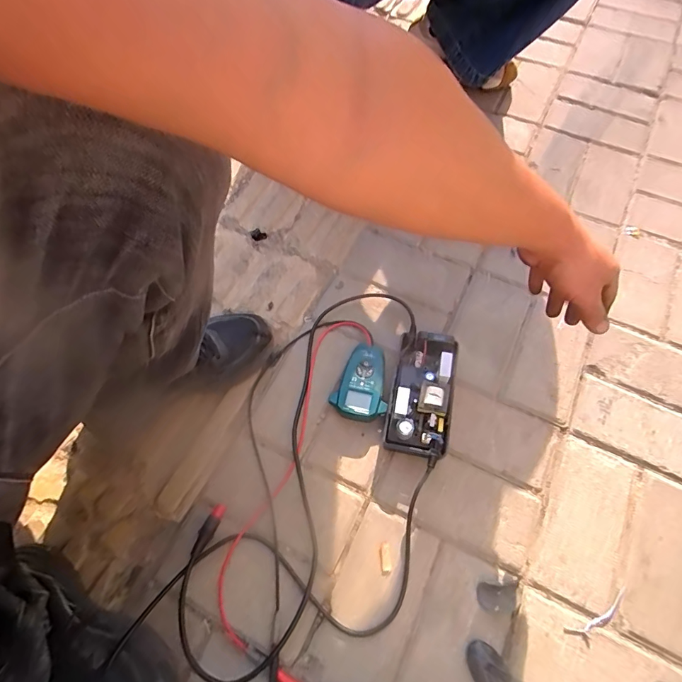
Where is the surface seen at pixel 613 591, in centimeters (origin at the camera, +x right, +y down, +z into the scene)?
(31.4, 28.9, 47.2)

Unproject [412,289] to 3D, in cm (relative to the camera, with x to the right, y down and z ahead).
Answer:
(11.3, -8.2, 65.2)

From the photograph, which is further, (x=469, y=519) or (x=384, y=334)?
(x=384, y=334)

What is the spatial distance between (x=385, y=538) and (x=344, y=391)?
18.8 centimetres

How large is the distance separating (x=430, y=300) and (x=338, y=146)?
475 mm

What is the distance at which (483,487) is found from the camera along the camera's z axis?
52.5 cm

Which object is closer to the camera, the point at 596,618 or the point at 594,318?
the point at 594,318

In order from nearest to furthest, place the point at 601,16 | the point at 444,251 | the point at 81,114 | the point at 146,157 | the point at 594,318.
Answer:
1. the point at 81,114
2. the point at 146,157
3. the point at 594,318
4. the point at 444,251
5. the point at 601,16

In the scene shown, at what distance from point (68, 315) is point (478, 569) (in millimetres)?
495

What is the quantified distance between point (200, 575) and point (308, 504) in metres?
0.15

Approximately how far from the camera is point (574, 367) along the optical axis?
0.59m

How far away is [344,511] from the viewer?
51.6 cm

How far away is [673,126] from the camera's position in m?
0.77

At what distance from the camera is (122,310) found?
9.53 inches

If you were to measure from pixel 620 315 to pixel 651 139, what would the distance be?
0.40 metres

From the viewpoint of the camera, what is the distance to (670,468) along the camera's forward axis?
1.729 feet

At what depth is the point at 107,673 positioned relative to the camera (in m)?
0.40

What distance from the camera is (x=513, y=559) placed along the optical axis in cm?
48.8

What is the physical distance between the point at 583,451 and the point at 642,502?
85 mm

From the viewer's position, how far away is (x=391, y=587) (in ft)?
1.56

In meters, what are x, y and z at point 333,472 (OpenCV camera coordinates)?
(-0.010, 0.173, 0.539)

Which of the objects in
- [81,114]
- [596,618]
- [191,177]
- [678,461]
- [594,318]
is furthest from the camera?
[678,461]

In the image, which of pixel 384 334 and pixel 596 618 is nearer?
pixel 596 618
